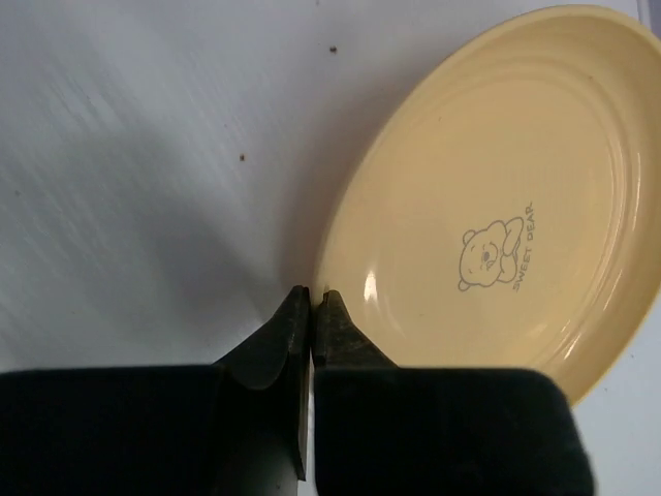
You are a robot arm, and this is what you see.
Determine whether point (x=449, y=254) or point (x=60, y=347) is closer to the camera.
a) point (x=449, y=254) b) point (x=60, y=347)
Answer:
b)
As seen in the photo, which lies farther from the camera: point (x=602, y=358) or point (x=318, y=244)?
a) point (x=602, y=358) b) point (x=318, y=244)
Answer:
a)
Quick one: depth of point (x=134, y=19)?
a) 22.4cm b) 41.2cm c) 12.1cm
Answer:
c)
